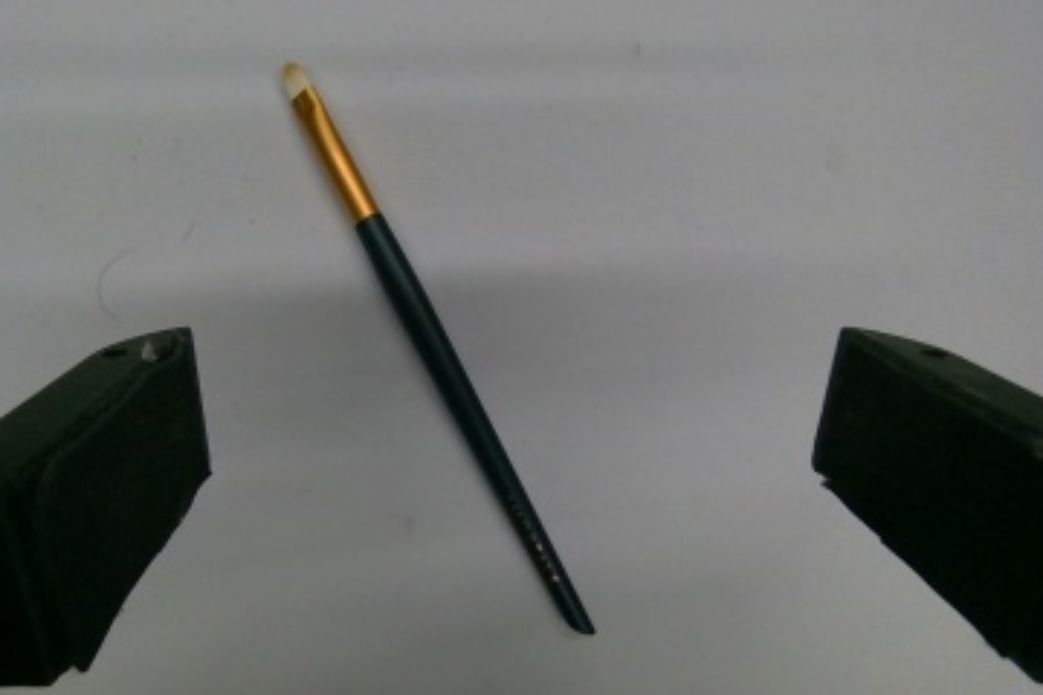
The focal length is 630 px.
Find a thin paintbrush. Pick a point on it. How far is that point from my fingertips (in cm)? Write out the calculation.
Where the fingertips would meet: at (520, 389), depth ≈ 11.4 cm
Thin paintbrush: at (438, 348), depth ≈ 15.0 cm
Ahead = object depth − fingertip depth = 15.0 − 11.4 = 3.6 cm
Right of the fingertips ≈ -1.6 cm
Down from the fingertips ≈ -0.7 cm
Total distance = √(ahead² + right² + down²) = √(3.6² + (-1.6)² + (-0.7)²) = 4.0 cm
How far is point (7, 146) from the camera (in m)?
0.143
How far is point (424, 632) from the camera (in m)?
0.143
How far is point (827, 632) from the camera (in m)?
0.159
